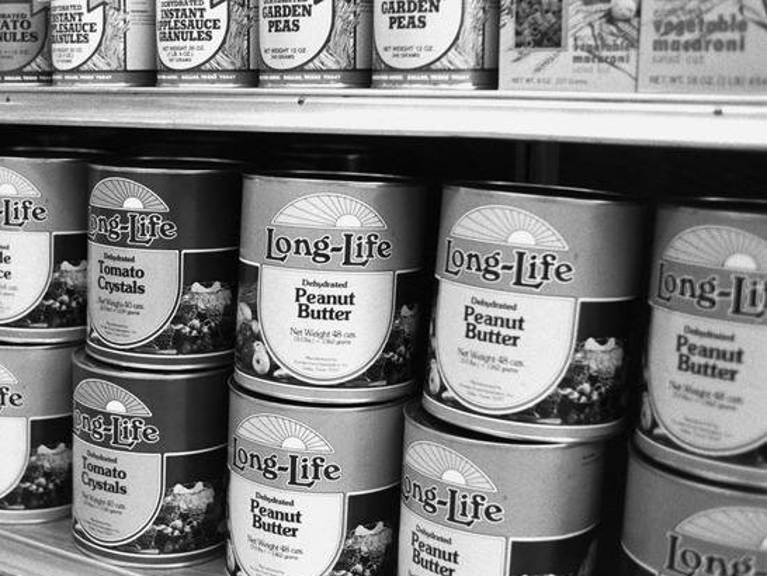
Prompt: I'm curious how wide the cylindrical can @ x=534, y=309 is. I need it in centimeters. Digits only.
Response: 18

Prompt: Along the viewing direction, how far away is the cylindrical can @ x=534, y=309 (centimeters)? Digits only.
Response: 122

